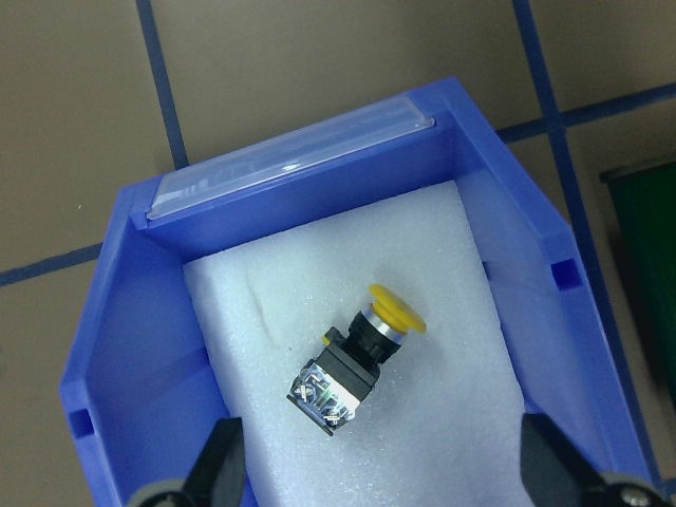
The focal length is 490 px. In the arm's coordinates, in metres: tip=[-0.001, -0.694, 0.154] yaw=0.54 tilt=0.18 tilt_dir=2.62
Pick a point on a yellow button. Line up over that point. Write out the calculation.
Yellow button: at (359, 354)
Spot straight below the gripper: (383, 370)
Gap right in the picture ≈ -0.012 m
Gap up in the picture ≈ 0.009 m
Picture right, in the arm's axes = (cos(yaw), sin(yaw)) = (cos(0.54), sin(0.54)) = (0.858, 0.514)
Picture up, in the arm's axes = (-sin(yaw), cos(yaw)) = (-0.514, 0.858)
Move = gap right × picture right + gap up × picture up = -0.012 × (0.858, 0.514) + 0.009 × (-0.514, 0.858) = (-0.015, 0.002) m
Goal = tip + move = (-0.001, -0.694) + (-0.015, 0.002) = (-0.016, -0.692) m
Distance to move = √((-0.015)² + 0.002²) = 0.015 m
Lined up to begin with (within 0.02 m)? 0.015 < 0.02, so yes
